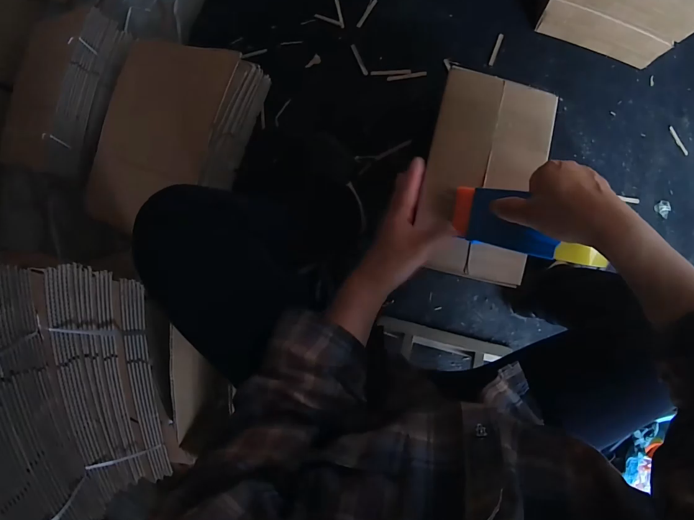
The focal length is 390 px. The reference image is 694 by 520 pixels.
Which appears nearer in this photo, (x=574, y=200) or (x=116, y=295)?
(x=574, y=200)

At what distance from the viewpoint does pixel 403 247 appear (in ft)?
1.292

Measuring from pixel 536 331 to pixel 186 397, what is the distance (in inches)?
25.32

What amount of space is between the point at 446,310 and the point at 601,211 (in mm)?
476

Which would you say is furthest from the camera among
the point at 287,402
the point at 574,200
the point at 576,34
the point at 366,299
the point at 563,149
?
the point at 563,149

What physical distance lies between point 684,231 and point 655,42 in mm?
401

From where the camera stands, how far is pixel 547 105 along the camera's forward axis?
1.289ft

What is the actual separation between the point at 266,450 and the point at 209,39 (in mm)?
832

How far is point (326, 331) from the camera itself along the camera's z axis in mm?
367

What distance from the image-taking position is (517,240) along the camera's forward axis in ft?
1.101

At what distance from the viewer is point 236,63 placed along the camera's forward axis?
1.993 ft

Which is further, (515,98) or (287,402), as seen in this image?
(515,98)

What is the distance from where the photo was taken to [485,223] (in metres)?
0.369

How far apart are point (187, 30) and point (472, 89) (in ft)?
2.382

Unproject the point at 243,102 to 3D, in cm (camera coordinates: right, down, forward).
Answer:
(-20.4, -27.8, 65.4)

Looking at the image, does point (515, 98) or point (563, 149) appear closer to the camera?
point (515, 98)

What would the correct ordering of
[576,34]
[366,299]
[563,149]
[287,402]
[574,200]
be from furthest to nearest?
[563,149] → [576,34] → [366,299] → [287,402] → [574,200]

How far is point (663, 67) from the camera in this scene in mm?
516

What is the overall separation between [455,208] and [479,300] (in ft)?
1.044

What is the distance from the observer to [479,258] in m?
0.437

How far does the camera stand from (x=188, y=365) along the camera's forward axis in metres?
0.572

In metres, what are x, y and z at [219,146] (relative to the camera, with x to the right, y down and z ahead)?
(-0.240, -0.193, 0.653)

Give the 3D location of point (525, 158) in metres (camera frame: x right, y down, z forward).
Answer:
(0.207, -0.119, 0.407)
